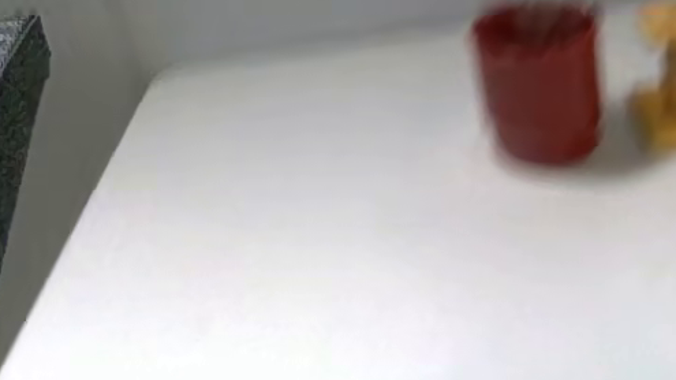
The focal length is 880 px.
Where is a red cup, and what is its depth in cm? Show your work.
Location: (541, 122)
Edges: (533, 1), (540, 163)
Size in the image = √((540 − 533)² + (163 − 1)²) = 162 px
True size ≈ 10.6 cm
Depth = focal length × true size ÷ size in the image = 880 × 10.6 ÷ 162 = 57.6 cm
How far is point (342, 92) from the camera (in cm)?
69.9
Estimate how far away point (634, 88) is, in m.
0.603
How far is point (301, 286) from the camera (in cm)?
51.6
